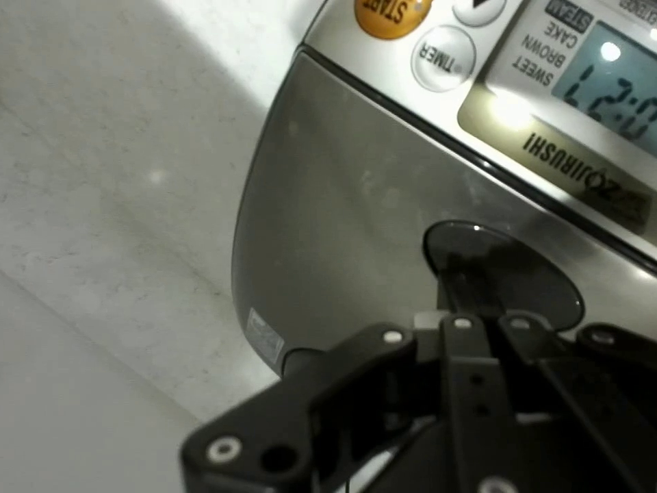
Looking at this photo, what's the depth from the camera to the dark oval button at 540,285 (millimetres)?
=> 161 millimetres
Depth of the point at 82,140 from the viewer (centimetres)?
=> 63.1 centimetres
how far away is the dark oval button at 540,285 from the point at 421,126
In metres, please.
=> 0.065 metres
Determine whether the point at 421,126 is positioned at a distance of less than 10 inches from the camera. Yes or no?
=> Yes
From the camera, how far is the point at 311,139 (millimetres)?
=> 180 millimetres
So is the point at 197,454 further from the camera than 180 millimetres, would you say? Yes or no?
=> No
